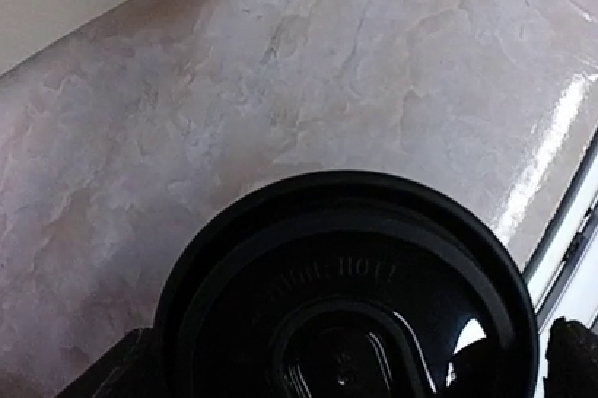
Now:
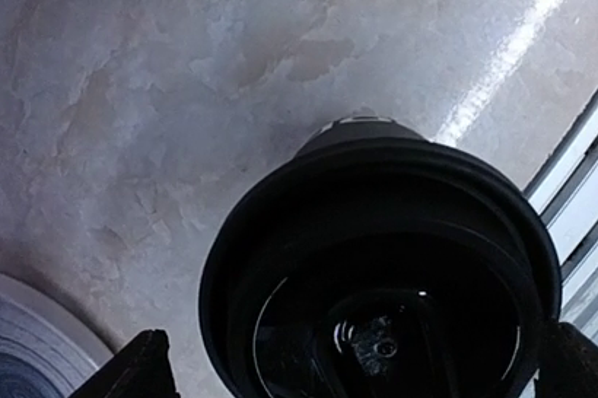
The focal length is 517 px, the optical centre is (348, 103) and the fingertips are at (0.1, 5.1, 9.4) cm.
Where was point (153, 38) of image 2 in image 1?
[135, 160]
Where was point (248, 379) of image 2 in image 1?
out of view
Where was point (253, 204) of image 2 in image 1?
[214, 231]
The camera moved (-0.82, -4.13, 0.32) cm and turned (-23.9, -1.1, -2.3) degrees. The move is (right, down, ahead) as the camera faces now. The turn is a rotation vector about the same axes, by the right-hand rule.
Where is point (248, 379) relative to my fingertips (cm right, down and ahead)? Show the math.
In image 1: out of view, so can't triangulate
Depth by eye ~ 10.4 cm
Right of the camera ~ -2.3 cm
Down from the camera ~ 6.3 cm
From the fingertips = (right, down, depth) - fingertips = (-2.3, 6.3, 10.4) - (0.1, 5.1, 9.4) = (-2.4, 1.2, 1.0) cm
Between the fingers? maybe
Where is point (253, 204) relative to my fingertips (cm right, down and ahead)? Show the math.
In image 1: (214, 231)
Lens distortion: small
With the camera's turn undone = (214, 231) rotated by (23.9, 1.1, 2.3) degrees = (226, 7)
Parallax in y = 7 - 204 = -197 px
Pixels from centre = 7 - 103 = -96 px
Depth = (focal length * move down - pixels from centre * move ahead) / parallax = (517 * (-4.13) - (-96) * 0.32) / (-197) = (-2135.21 - (-30.72)) / (-197) = -2104.49 / (-197) = 10.7 cm
Right of the camera = (x - centre x) * depth / focal length = (253 - 348) * 10.7 / 517 = -2.0 cm
Down from the camera = (y - centre y) * depth / focal length = (204 - 103) * 10.7 / 517 = 2.1 cm
From the fingertips = (right, down, depth) - fingertips = (-2.0, 2.1, 10.7) - (0.1, 5.1, 9.4) = (-2.1, -3.0, 1.3) cm
Between the fingers? no
